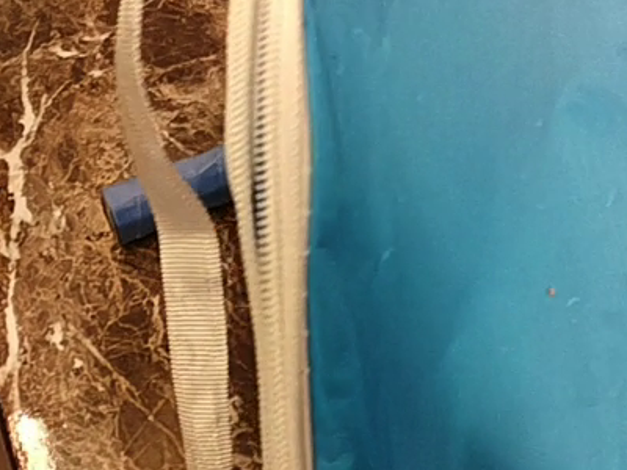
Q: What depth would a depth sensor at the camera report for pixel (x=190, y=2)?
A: 36.8 cm
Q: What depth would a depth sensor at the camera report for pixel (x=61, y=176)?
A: 25.7 cm
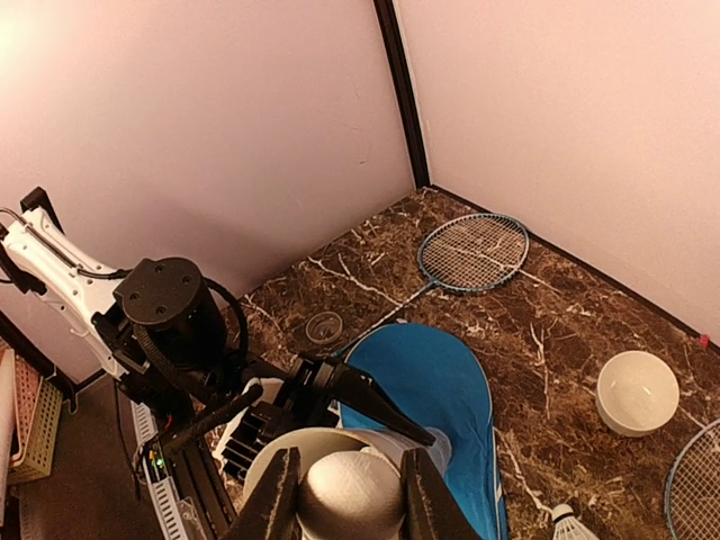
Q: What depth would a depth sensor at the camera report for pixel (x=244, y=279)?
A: 85.3 cm
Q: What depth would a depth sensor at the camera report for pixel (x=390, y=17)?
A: 70.7 cm
